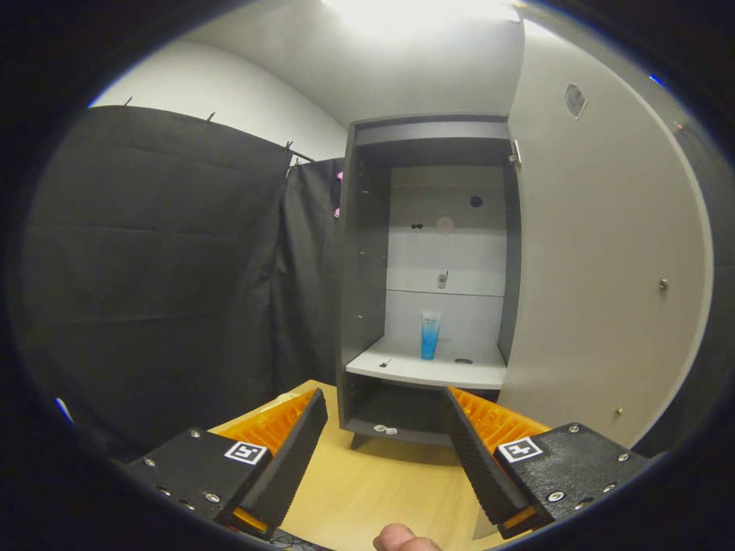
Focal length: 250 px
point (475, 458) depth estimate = 6.9 cm
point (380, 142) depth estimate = 51.4 cm
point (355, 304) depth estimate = 55.7 cm
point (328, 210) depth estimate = 121.7 cm
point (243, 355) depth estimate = 101.5 cm
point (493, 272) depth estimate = 65.4 cm
